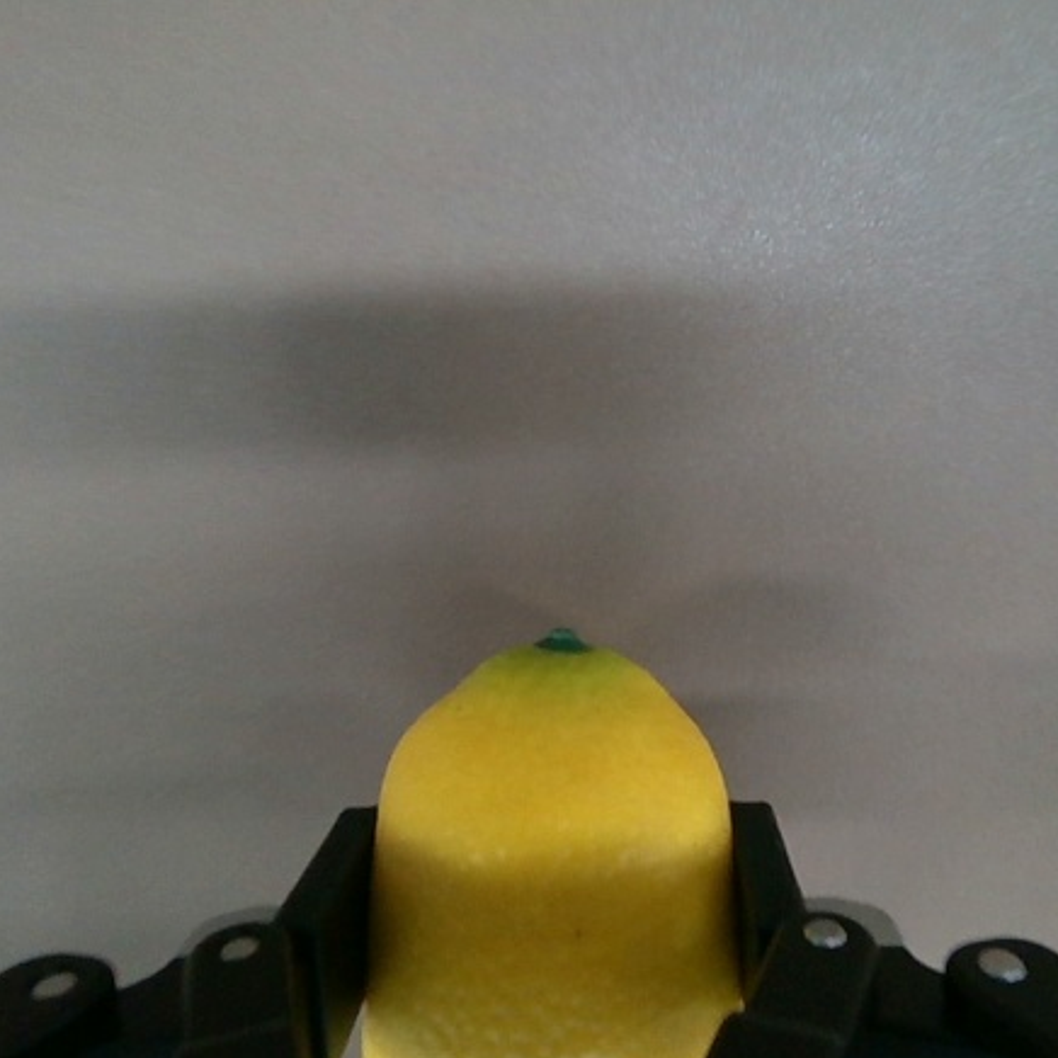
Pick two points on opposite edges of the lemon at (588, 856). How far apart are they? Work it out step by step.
Physical size ~ 5.1 cm
Opposite edges: (374, 856), (729, 856)
Size in the image = 729 - 374 = 355 px
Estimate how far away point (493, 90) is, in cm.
16.2
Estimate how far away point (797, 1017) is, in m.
0.093
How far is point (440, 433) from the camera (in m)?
0.177
